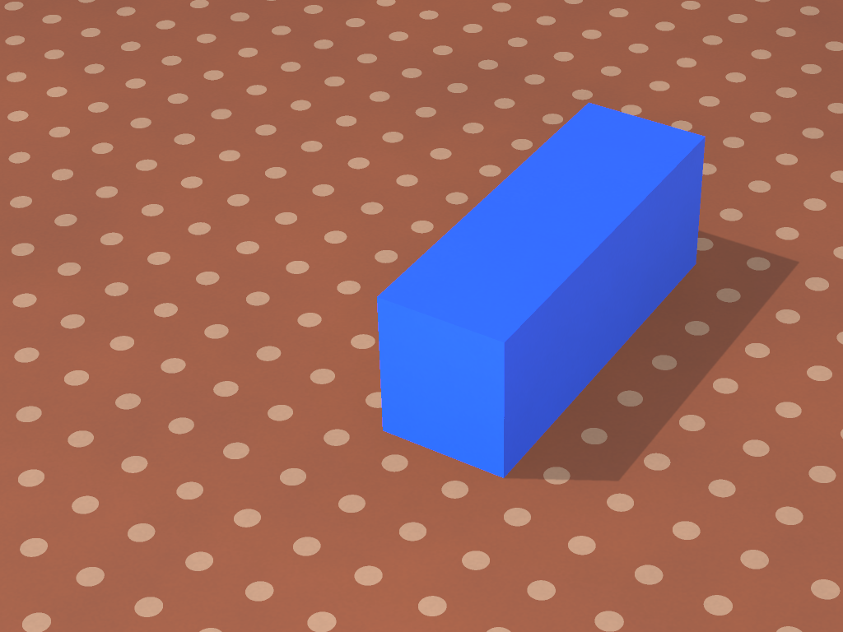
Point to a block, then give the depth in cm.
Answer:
[538, 287], 41.4 cm

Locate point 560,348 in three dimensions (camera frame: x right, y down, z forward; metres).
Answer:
(0.030, 0.007, 0.426)

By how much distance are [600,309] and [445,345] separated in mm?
46

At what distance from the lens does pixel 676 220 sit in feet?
1.515

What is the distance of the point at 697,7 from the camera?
587 millimetres

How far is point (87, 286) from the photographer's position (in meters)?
0.480

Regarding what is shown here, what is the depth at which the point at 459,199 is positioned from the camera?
0.507 metres

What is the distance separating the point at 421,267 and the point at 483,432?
37 millimetres

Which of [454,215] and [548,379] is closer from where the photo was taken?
[548,379]

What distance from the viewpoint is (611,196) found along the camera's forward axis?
442mm

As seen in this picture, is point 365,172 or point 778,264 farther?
point 365,172

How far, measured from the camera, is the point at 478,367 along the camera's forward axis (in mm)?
407

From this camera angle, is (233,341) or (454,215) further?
(454,215)

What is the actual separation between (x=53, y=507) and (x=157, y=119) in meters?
0.157

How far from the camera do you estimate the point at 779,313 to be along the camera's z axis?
46.5 centimetres

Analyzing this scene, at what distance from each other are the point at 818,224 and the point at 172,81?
0.185 meters

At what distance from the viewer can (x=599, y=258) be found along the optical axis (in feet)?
1.408

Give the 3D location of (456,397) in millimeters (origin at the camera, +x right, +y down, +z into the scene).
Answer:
(7, 17, 416)
